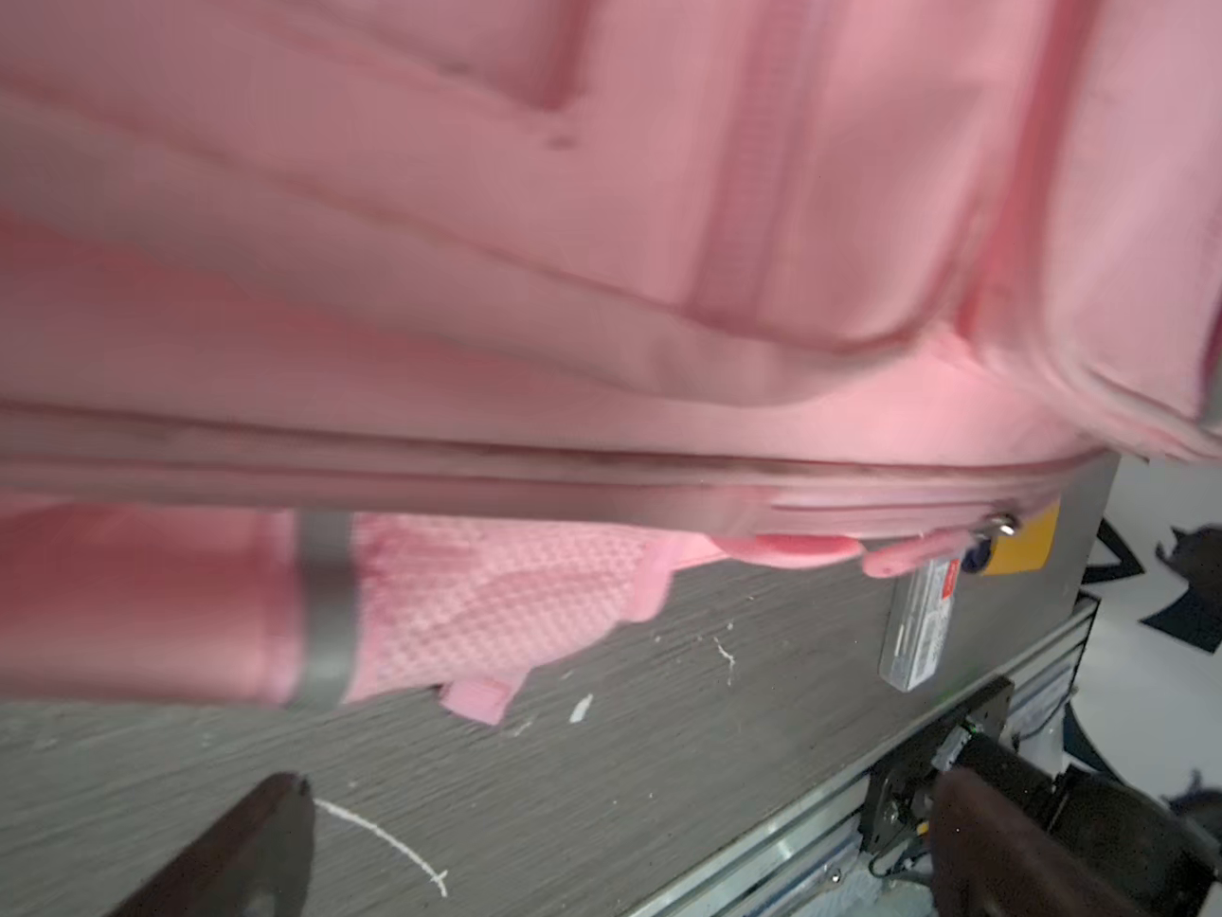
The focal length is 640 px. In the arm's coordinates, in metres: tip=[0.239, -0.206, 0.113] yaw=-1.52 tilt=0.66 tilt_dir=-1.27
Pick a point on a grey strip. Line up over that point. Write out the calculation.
Grey strip: pixel (327, 567)
Where the gripper would land: (484, 681)
Error right in the picture ~ -0.025 m
Error up in the picture ~ 0.029 m
Picture right, in the arm's axes = (cos(yaw), sin(yaw)) = (cos(-1.52), sin(-1.52)) = (0.051, -0.999)
Picture up, in the arm's axes = (-sin(yaw), cos(yaw)) = (0.999, 0.051)
Move = error right * picture right + error up * picture up = -0.025 * (0.051, -0.999) + 0.029 * (0.999, 0.051) = (0.028, 0.026) m
New position = tip + move = (0.239, -0.206) + (0.028, 0.026) = (0.267, -0.180) m
Length of the move = sqrt(0.028**2 + 0.026**2) = 0.038 m
Lined up to begin with (within 0.02 m)? 0.038 >= 0.02, so no
